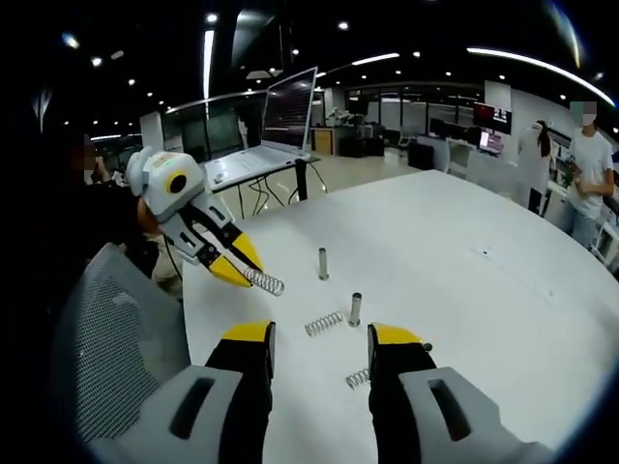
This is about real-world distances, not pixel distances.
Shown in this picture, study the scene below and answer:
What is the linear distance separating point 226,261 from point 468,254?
457 millimetres

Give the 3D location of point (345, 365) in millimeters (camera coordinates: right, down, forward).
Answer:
(34, 157, 211)

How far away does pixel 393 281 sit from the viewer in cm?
32.5

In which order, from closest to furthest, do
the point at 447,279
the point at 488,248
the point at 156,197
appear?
the point at 156,197
the point at 447,279
the point at 488,248

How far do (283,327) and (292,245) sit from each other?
0.20m

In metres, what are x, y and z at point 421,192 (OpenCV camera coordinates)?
(0.374, -0.157, 0.662)

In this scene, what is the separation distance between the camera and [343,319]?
0.27 m

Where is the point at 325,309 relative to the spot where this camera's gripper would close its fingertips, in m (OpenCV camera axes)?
(0.008, 0.046, 0.162)

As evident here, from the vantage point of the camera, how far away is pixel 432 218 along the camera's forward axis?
500 millimetres

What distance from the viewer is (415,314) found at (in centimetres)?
26.3

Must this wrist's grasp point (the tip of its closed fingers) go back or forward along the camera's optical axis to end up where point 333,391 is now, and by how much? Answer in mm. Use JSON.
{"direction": "forward", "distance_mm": 58}

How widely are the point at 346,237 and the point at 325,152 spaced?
5.11 meters

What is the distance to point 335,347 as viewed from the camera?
23.4 centimetres

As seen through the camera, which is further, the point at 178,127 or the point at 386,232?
the point at 178,127

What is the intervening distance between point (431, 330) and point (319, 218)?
0.37 m

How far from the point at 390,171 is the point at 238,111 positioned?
4.65 meters

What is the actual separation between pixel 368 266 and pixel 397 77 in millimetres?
6572

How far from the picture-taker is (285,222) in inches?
20.41

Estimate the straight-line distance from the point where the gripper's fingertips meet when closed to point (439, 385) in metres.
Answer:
0.09

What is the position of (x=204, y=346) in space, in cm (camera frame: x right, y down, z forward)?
(-16.2, 15.8, 23.0)

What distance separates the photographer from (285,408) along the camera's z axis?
0.17 meters

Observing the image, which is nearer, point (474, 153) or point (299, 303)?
point (299, 303)

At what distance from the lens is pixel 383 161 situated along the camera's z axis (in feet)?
14.44

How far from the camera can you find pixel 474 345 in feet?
0.64

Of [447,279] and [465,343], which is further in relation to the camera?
[447,279]

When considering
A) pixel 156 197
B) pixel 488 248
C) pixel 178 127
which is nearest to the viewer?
pixel 156 197

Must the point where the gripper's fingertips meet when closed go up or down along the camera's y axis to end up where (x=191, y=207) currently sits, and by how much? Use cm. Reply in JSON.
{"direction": "up", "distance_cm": 9.7}
